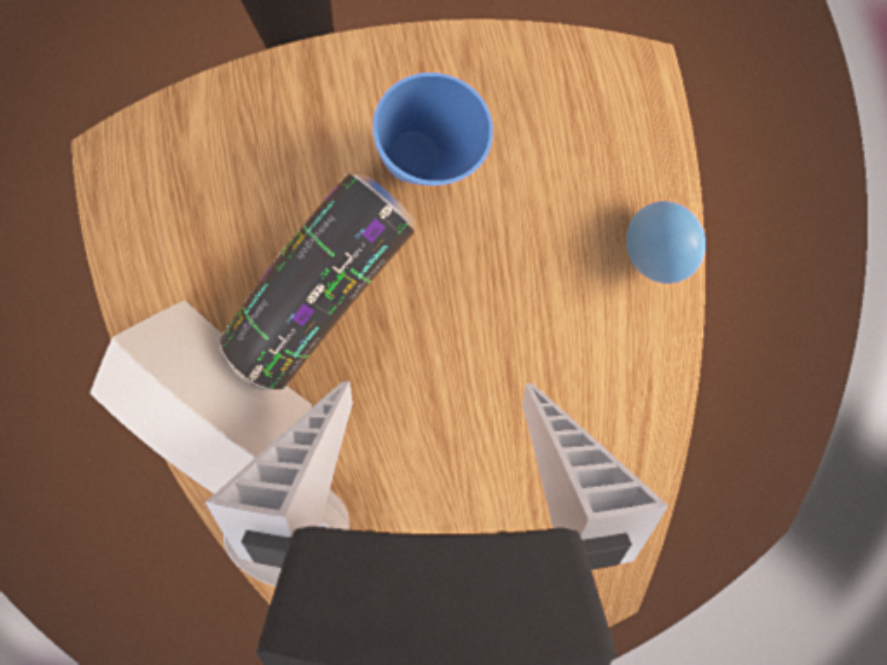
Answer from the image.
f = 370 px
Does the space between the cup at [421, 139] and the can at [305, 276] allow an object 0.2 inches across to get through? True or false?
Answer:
true
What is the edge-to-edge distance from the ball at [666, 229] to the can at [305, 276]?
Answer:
approx. 6.3 inches
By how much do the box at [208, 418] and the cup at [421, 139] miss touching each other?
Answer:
approx. 5.9 inches
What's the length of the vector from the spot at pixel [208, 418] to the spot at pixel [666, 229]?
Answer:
approx. 11.9 inches
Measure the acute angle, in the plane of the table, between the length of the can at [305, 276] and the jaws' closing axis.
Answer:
approx. 48°
